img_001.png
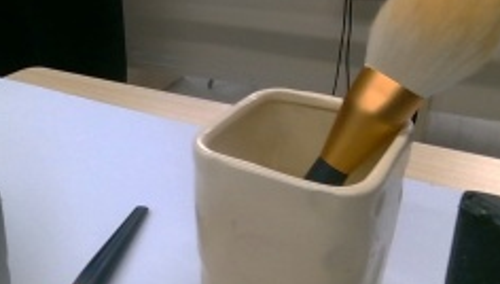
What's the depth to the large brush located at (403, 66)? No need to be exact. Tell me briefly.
It's 0.20 m away.
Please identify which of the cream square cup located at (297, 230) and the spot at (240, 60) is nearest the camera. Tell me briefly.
That would be the cream square cup located at (297, 230).
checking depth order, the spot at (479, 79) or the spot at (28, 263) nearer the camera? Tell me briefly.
The spot at (28, 263) sits closer.
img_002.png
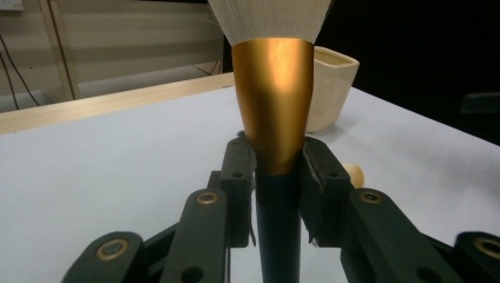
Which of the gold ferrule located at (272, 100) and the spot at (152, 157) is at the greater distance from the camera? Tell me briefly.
The spot at (152, 157).
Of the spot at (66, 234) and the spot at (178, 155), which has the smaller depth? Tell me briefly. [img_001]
It's the spot at (66, 234).
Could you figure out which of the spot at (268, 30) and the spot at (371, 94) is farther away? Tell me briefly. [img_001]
The spot at (268, 30) lies farther out.
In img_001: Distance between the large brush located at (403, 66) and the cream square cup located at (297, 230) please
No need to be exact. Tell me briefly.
Approximately 0.08 m.
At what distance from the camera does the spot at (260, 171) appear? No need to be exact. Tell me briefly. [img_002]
The camera is 0.08 m from the spot at (260, 171).
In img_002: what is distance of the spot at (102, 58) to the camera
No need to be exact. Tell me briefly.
It's about 1.29 m away.
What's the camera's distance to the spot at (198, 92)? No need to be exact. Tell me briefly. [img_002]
I'd say 0.49 m.
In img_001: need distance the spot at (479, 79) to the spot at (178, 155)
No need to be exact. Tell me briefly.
Approximately 1.18 m.
